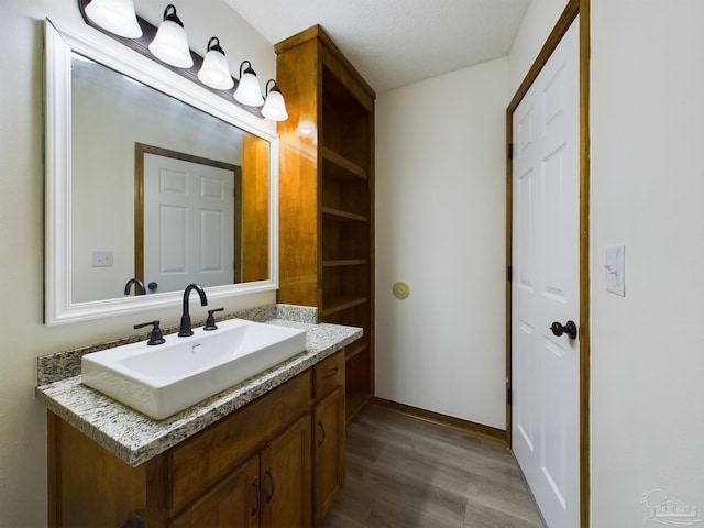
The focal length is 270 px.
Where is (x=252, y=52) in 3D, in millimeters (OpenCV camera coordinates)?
(-549, -1168, 1506)

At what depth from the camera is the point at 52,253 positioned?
822 mm

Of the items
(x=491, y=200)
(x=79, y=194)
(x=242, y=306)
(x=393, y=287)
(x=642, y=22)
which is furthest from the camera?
(x=393, y=287)

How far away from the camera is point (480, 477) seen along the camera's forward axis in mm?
1483

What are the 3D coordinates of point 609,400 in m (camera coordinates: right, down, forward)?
(0.74, 0.39, 0.78)

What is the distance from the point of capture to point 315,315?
154 cm

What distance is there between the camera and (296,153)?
1.60 meters

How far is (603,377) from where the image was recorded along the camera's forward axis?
82 centimetres

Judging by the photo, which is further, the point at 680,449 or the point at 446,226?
the point at 446,226

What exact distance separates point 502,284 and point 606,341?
1009mm

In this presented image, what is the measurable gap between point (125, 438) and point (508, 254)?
6.18ft

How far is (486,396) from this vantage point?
1.84 meters

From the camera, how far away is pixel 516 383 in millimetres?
1626

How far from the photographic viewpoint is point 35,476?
0.81 meters

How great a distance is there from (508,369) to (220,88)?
2.20 meters

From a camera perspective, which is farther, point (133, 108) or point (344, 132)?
point (344, 132)

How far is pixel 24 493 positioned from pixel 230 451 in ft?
2.01

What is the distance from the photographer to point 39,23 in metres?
0.80

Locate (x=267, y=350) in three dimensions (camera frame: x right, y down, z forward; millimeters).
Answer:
(-281, 288, 911)

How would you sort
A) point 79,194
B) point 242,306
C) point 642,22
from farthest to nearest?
point 242,306 → point 79,194 → point 642,22

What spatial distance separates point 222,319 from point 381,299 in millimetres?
1221

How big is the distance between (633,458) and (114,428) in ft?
4.02

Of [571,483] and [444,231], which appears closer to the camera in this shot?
[571,483]
